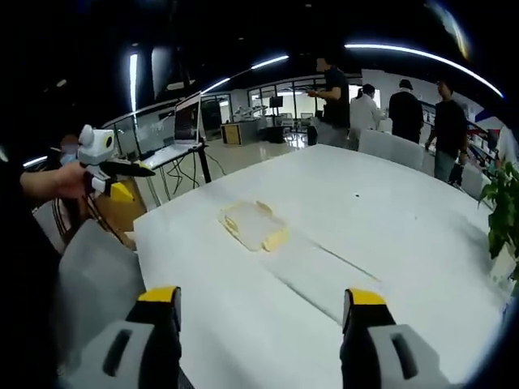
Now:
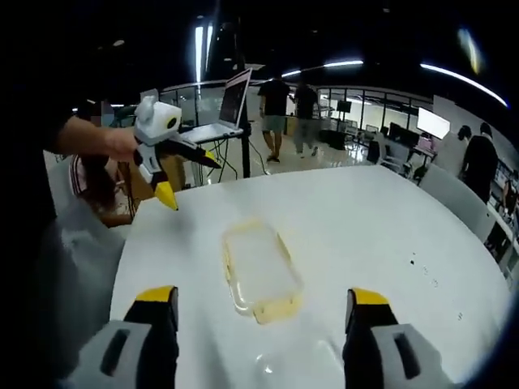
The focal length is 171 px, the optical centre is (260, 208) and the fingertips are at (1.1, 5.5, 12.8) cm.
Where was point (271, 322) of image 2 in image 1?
[275, 247]
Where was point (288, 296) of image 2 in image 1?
[280, 230]
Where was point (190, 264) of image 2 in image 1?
[201, 240]
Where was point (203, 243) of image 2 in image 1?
[205, 226]
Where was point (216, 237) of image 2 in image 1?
[214, 218]
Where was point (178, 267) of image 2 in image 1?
[194, 243]
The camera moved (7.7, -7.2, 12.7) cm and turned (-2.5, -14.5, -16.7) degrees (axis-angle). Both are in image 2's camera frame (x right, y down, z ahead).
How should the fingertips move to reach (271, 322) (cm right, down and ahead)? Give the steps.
Match in image 1: (275, 247)
Lens distortion: too large to triangulate
Estimated depth ≈ 19.4 cm
Right of the camera ≈ 1.4 cm
Down from the camera ≈ 15.5 cm
Offset = (right, down, depth) - fingertips = (1.4, 15.5, 19.4) - (1.1, 5.5, 12.8) = (0.3, 10.0, 6.6) cm
Between the fingers? no
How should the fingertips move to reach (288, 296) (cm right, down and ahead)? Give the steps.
Match in image 1: (280, 230)
Lens distortion: too large to triangulate
Estimated depth ≈ 22.6 cm
Right of the camera ≈ 4.1 cm
Down from the camera ≈ 13.1 cm
Offset = (right, down, depth) - fingertips = (4.1, 13.1, 22.6) - (1.1, 5.5, 12.8) = (3.0, 7.6, 9.8) cm
Between the fingers? no
